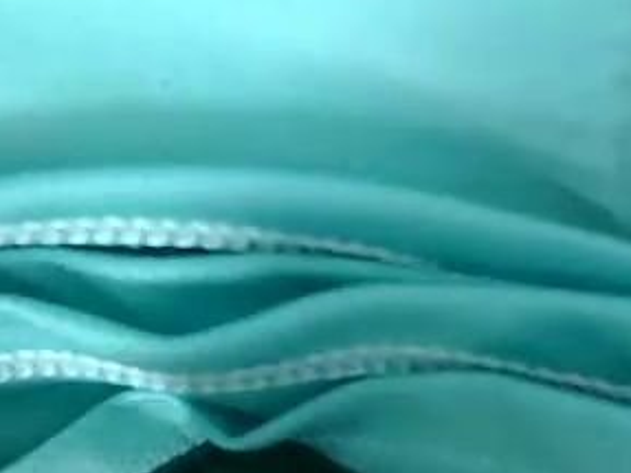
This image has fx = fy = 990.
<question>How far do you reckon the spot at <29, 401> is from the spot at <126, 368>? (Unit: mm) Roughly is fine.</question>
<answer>14 mm</answer>
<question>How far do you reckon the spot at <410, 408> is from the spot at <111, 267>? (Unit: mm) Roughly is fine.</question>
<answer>38 mm</answer>
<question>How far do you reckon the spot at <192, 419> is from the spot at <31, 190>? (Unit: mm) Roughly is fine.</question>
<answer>32 mm</answer>
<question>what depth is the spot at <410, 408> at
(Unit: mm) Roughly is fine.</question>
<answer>115 mm</answer>
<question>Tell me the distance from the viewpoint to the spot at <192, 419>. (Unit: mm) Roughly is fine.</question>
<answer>117 mm</answer>
